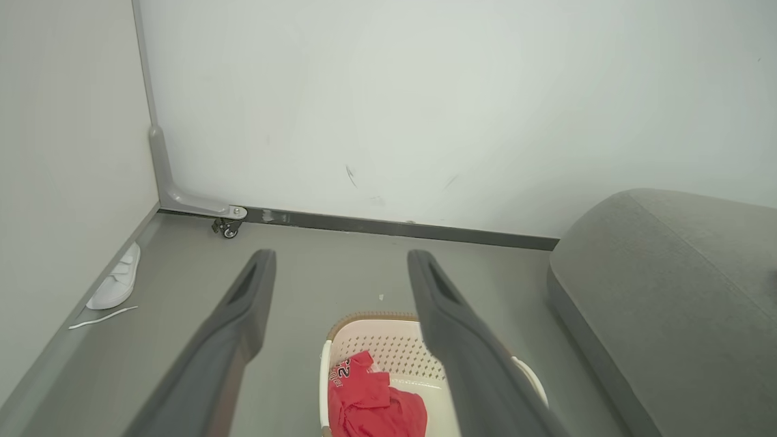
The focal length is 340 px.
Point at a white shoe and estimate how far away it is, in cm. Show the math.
Position in the image: (117, 287)
Edges: (99, 309), (139, 259)
Size in the image = sqrt((139 - 99)^2 + (309 - 259)^2) = 64 px
Real size ≈ 12.2 cm
Distance from the camera = focal length * real size / size in the image = 340 * 12.2 / 64 = 64.8 cm
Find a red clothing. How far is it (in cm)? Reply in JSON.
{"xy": [377, 414], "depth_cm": 49.6}
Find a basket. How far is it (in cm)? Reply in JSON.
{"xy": [384, 334], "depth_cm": 53.5}
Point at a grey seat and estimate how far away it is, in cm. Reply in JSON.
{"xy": [668, 281], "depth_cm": 49.4}
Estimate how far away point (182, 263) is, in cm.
73.6
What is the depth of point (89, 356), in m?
0.540
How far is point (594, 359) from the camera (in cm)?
62.8
